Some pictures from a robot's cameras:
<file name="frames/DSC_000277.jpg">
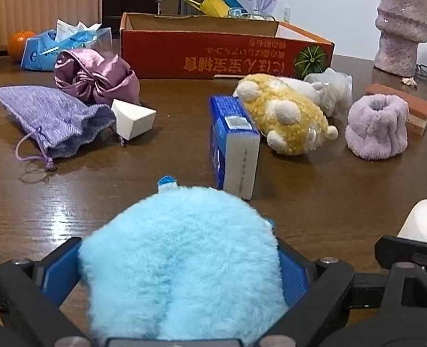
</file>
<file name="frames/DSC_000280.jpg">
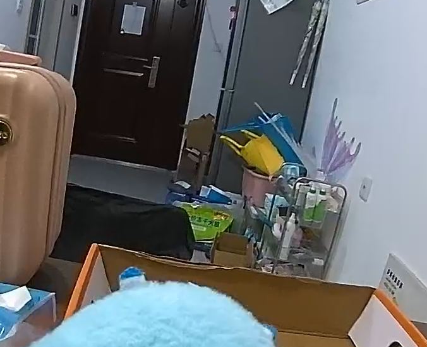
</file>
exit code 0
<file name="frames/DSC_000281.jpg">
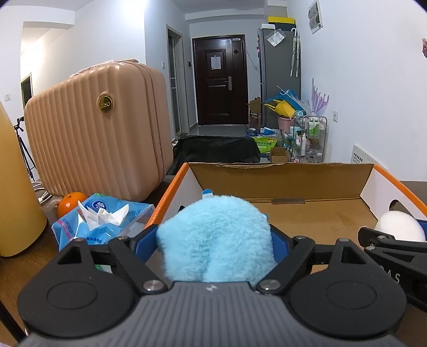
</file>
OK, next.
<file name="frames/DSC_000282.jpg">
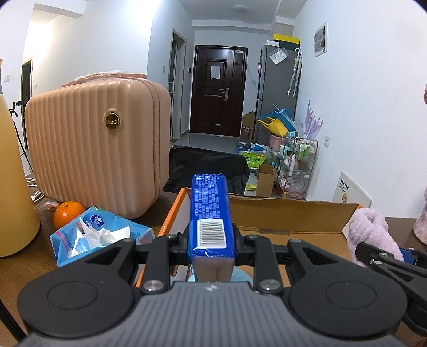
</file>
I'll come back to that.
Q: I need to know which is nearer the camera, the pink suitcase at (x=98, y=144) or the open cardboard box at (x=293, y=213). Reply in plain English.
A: The pink suitcase.
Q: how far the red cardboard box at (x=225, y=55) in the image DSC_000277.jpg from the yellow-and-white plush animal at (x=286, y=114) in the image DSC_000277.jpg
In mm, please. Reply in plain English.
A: Roughly 230 millimeters.
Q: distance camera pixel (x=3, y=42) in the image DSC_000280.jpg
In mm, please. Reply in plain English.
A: 2791 millimeters.
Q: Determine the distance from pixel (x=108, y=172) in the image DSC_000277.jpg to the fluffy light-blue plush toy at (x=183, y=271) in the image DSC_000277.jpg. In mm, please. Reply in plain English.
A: The distance is about 169 millimeters.
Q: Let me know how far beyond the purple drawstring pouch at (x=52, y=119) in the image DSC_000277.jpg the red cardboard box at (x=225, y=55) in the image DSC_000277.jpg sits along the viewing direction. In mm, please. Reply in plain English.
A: That's about 204 millimeters.
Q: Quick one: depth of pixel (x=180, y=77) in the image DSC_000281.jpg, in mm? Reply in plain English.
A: Somewhere near 3461 millimeters.
